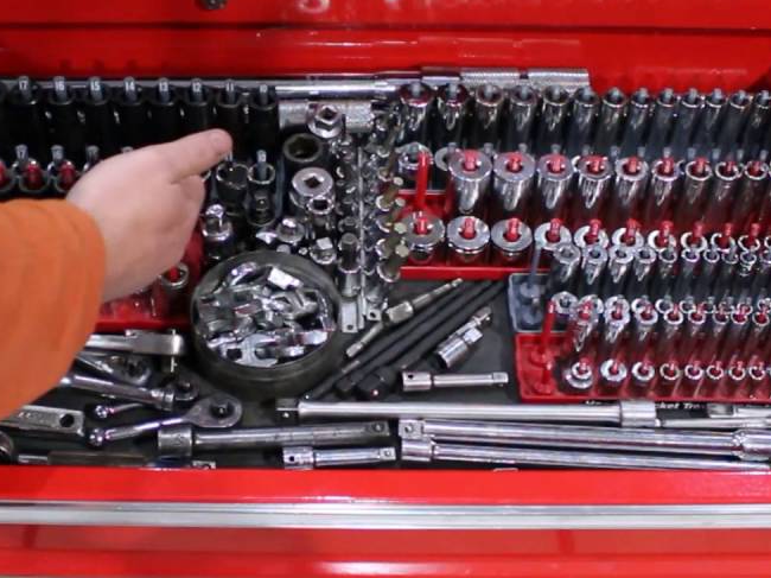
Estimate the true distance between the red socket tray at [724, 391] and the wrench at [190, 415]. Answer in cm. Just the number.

38.1

